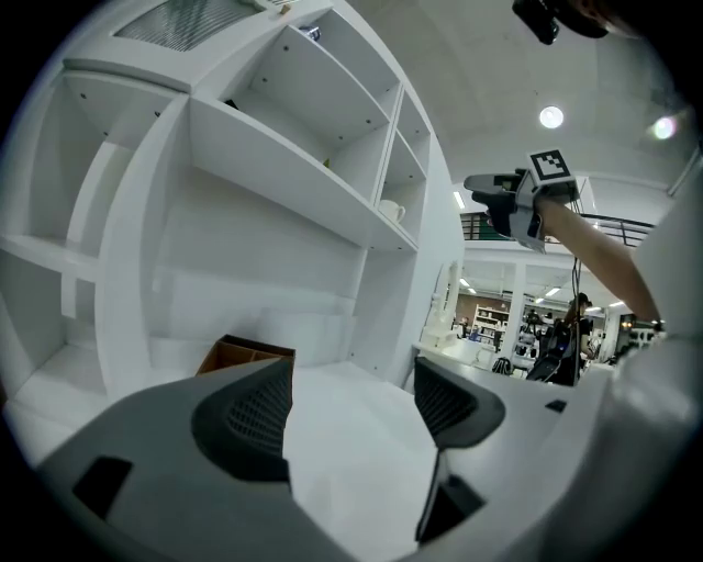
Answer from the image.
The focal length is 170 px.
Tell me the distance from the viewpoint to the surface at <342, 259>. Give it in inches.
Approximately 26.2 inches.
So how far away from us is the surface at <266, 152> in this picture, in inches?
Its depth is about 8.7 inches.
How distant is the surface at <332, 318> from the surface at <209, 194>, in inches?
About 21.3 inches apart.
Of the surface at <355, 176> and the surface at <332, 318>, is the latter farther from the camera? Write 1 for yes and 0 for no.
1
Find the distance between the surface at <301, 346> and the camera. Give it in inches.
Around 20.5 inches.
